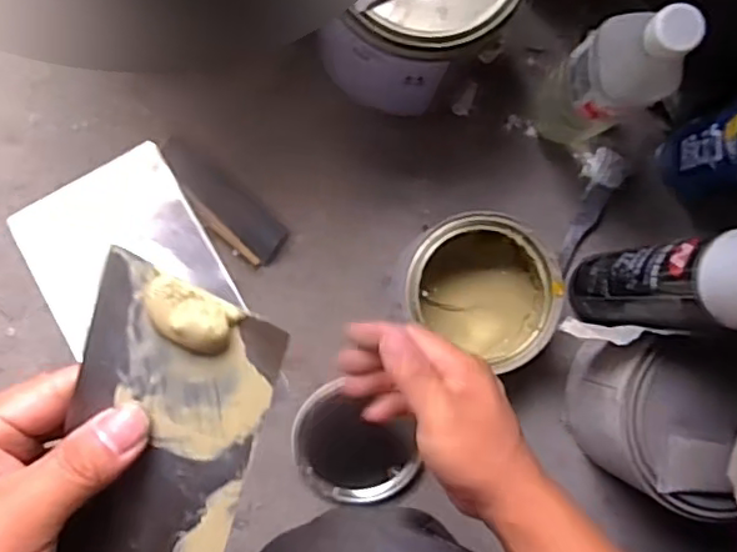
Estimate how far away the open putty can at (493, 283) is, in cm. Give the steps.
Endpoints: (416, 242), (555, 329)
Real size ≈ 14.6 cm
Size in the image = √((555 - 416)² + (329 - 242)²) = 164 px
Focal length ≈ 710 px
Distance = focal length · real size / size in the image = 710 · 14.6 / 164 = 63.2 cm
